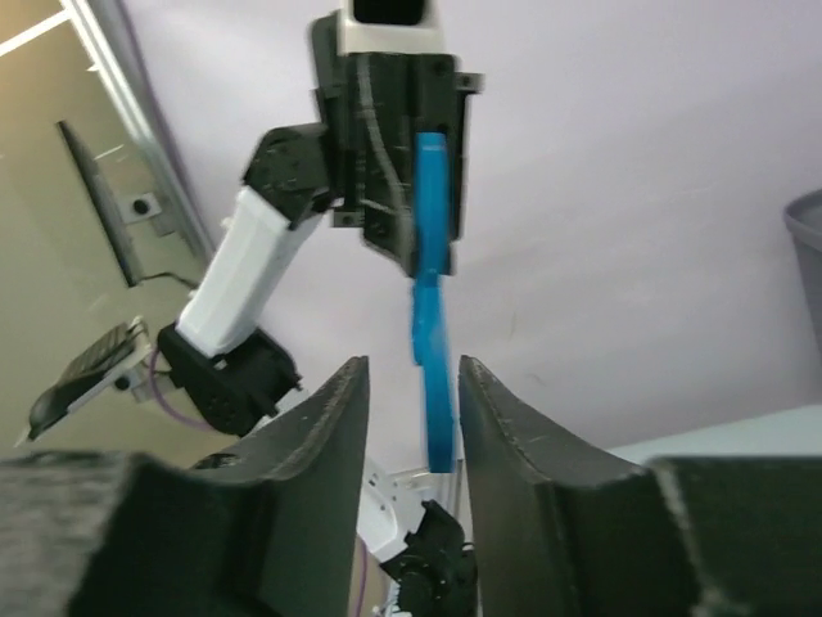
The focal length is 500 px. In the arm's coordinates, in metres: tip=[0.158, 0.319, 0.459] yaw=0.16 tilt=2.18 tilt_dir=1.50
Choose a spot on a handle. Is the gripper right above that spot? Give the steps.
Handle: pixel (432, 384)
Spot straight below the gripper: (428, 419)
Error right in the image: about 0.004 m
Error up in the image: about 0.010 m
Image right, in the arm's axes = (cos(yaw), sin(yaw)) = (cos(0.16), sin(0.16)) = (0.987, 0.159)
Image up, in the arm's axes = (-sin(yaw), cos(yaw)) = (-0.159, 0.987)
Move = error right * image right + error up * image up = 0.004 * (0.987, 0.159) + 0.010 * (-0.159, 0.987) = (0.002, 0.011) m
New position = tip + move = (0.158, 0.319) + (0.002, 0.011) = (0.160, 0.330) m
Distance to move = sqrt(0.002^2 + 0.011^2) = 0.011 m
Lined up (within 0.02 m)? 0.011 < 0.02, so yes
